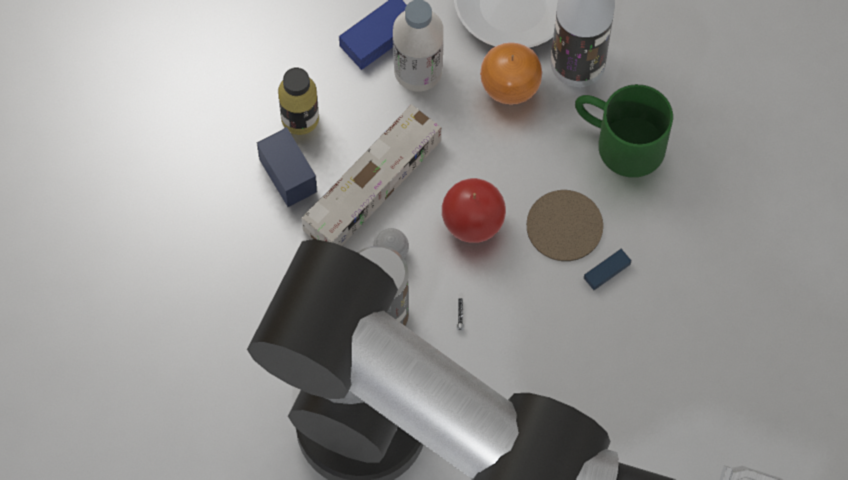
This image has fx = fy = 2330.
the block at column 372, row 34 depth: 2.68m.
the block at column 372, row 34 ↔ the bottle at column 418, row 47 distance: 0.11m.
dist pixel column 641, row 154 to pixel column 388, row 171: 0.28m.
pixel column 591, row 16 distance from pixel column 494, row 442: 0.56m.
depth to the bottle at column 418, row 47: 2.59m.
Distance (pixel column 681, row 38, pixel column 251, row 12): 0.50m.
